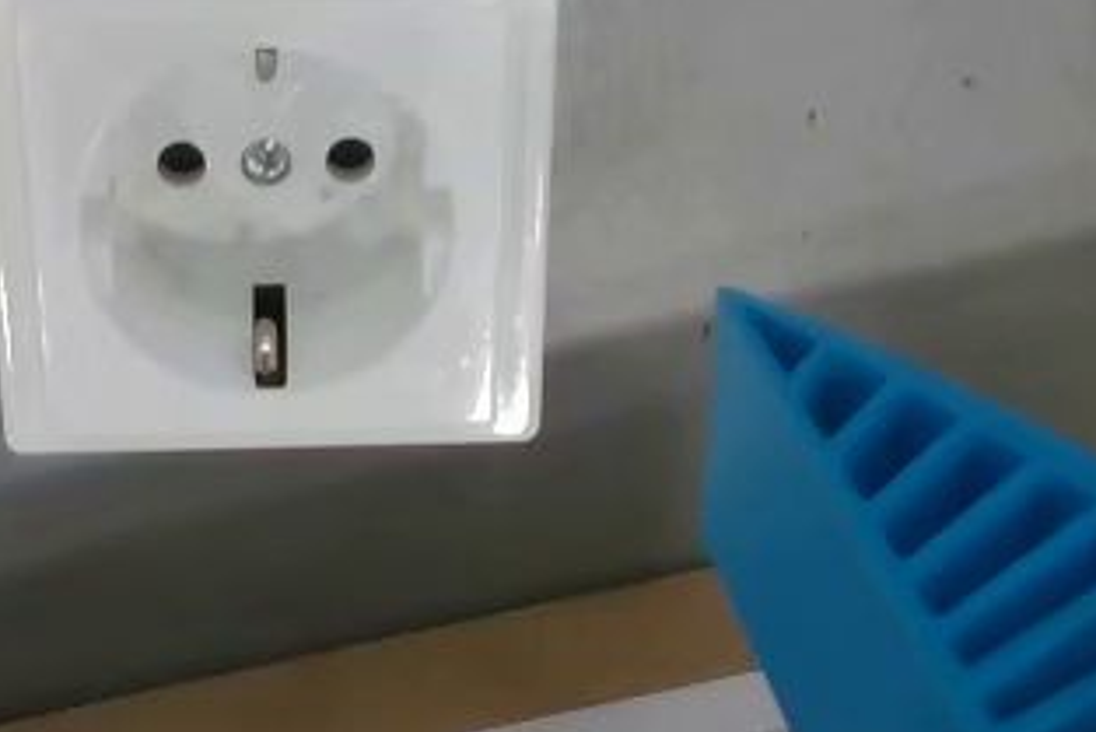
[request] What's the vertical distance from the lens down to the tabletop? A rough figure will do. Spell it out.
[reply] Twenty-five centimetres
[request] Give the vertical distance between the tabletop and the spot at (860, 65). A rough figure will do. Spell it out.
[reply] Zero centimetres
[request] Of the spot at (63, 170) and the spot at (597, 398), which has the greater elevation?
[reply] The spot at (63, 170)
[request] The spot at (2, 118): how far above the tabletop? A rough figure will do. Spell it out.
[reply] Five centimetres
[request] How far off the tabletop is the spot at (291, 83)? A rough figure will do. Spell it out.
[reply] Four centimetres
